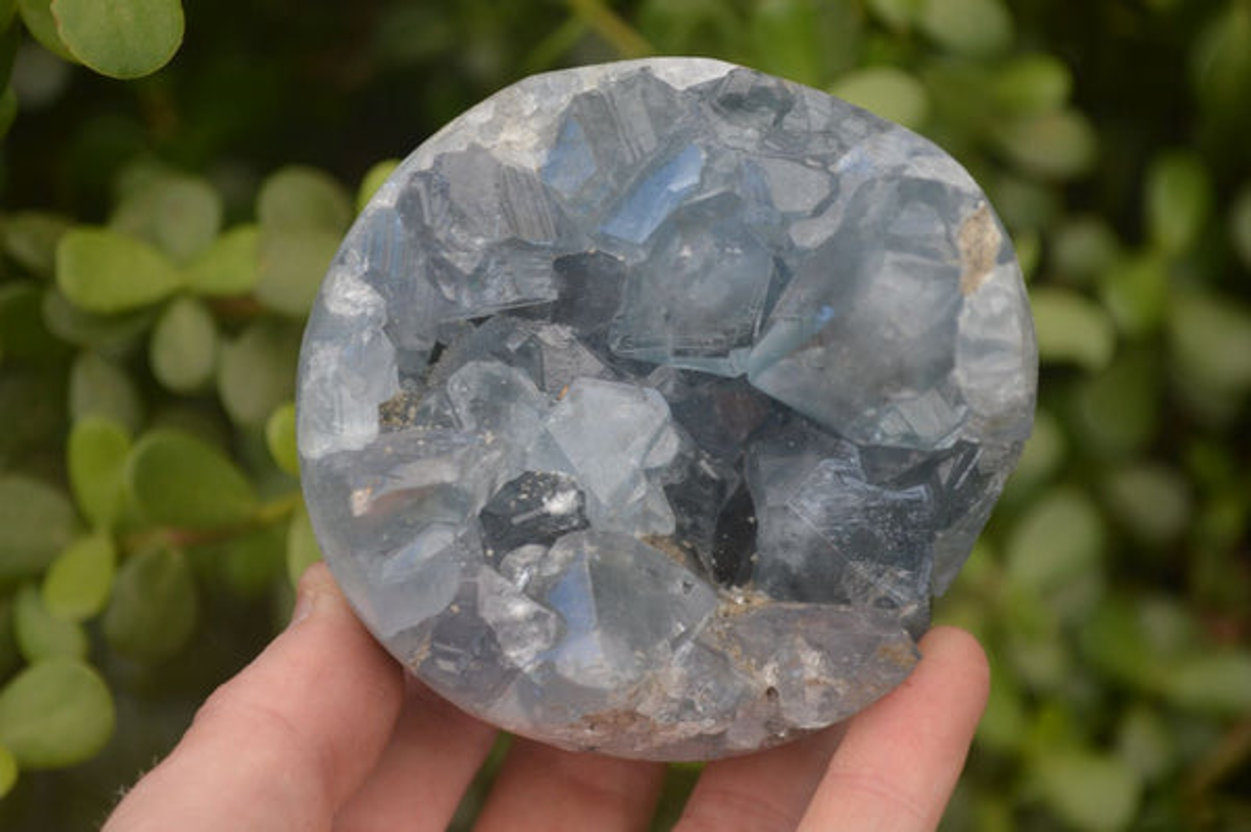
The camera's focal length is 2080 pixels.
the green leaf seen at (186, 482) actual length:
2.0 cm
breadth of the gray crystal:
9.7 cm
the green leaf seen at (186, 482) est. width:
1.3 cm
